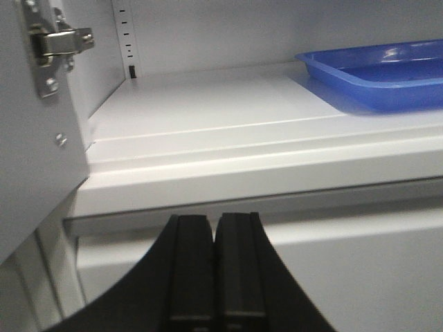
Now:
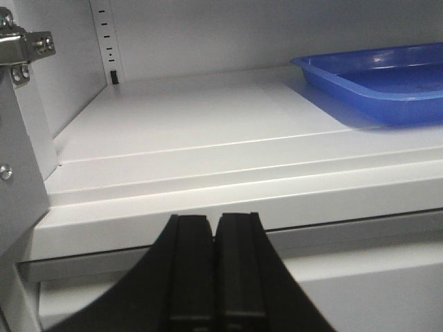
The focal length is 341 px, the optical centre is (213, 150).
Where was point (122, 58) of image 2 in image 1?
[139, 54]
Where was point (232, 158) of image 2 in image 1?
[240, 137]
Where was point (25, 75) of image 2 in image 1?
[71, 63]
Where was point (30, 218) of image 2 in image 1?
[74, 181]
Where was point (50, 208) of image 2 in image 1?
[89, 175]
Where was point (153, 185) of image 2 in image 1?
[173, 157]
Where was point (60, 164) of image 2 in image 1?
[94, 141]
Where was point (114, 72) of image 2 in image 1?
[132, 67]
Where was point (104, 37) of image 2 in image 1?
[124, 34]
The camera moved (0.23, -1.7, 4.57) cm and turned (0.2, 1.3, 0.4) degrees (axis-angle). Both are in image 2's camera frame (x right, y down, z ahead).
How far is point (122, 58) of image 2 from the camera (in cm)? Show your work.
In image 1: (139, 54)
Lens distortion: small
Corrected for the turn = (139, 54) rotated by (-0.2, -1.3, -0.4) degrees = (130, 55)
Disparity in x = 130 − 122 = 8 px, too small to triangulate
Depth by eye ≈ 60.9 cm
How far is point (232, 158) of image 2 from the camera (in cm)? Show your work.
In image 1: (240, 137)
Lens distortion: small
Corrected for the turn = (240, 137) rotated by (-0.2, -1.3, -0.4) degrees = (232, 138)
Disparity in y = 138 − 158 = -20 px
Pixels from centre = 138 − 150 = -12 px
Depth = (focal length × move down − pixels from centre × move ahead) ÷ disparity = (341 × (-1.7) − (-12) × 4.57) ÷ (-20) = (-579.7 − (-54.84)) ÷ (-20) = -524.86 ÷ (-20) = 26.2 cm
